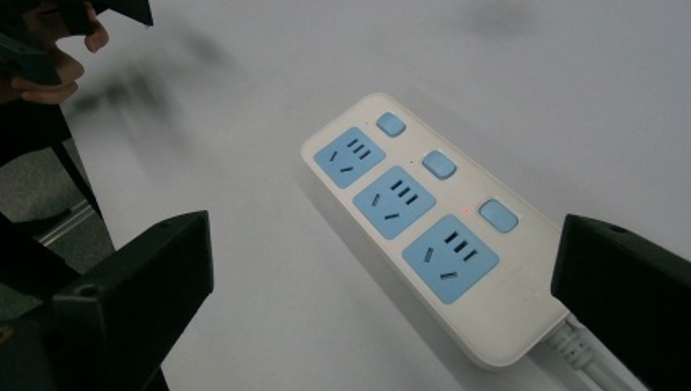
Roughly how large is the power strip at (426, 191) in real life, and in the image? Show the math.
Actual size: about 16.4 cm
Opposite edges: (354, 106), (547, 333)
Apparent size = sqrt((547 - 354)^2 + (333 - 106)^2) = 298 px
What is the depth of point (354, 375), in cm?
18.2
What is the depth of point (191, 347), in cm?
21.2
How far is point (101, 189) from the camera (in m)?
0.300
